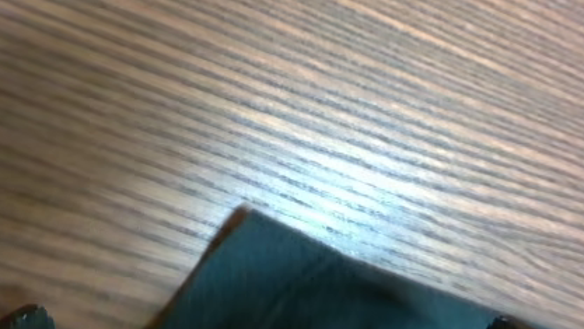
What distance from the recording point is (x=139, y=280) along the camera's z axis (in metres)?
0.113

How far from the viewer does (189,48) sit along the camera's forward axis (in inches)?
4.75

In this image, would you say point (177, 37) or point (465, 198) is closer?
point (177, 37)

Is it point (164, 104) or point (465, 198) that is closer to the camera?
point (164, 104)

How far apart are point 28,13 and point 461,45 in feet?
0.402

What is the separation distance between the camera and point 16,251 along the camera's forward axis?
0.347ft

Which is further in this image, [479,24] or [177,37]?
[479,24]

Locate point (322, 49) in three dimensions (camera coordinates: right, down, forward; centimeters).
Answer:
(0.9, -3.3, 13.1)

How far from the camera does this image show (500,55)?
14.7 centimetres

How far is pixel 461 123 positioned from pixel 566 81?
43mm

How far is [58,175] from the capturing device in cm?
11.0

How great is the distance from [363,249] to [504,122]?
6.2 centimetres

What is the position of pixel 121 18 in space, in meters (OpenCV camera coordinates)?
(-0.044, -0.038, 0.116)

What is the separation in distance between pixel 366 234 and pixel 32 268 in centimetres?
8.7

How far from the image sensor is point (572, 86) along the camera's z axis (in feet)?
0.504

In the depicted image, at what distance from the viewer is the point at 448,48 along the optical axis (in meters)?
0.142

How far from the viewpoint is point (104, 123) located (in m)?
0.113

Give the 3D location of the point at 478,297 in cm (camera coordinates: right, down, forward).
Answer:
(5.6, 4.0, 13.9)

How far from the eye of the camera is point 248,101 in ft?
0.406

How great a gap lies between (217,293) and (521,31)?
0.125 m

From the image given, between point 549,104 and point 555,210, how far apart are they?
1.35 inches
